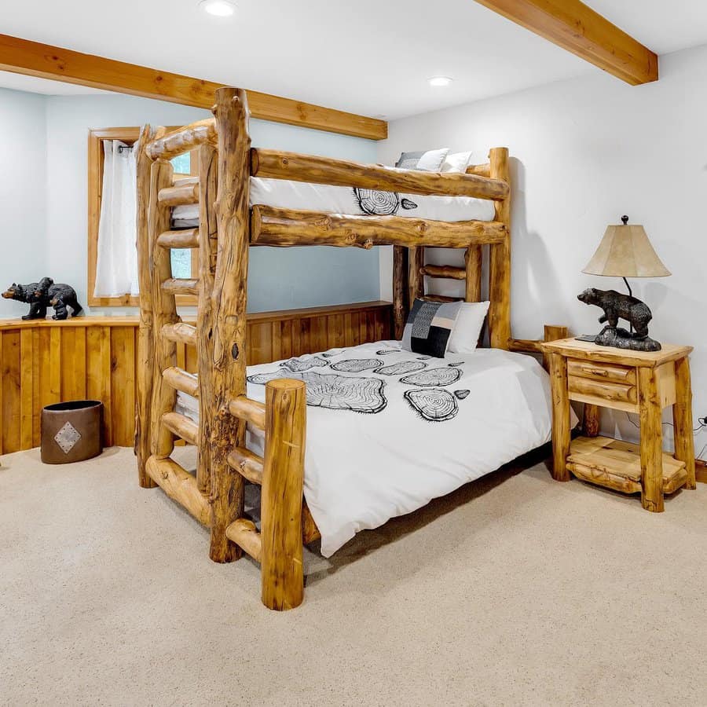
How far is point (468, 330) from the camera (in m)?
3.602
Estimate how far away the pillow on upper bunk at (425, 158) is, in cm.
376.0
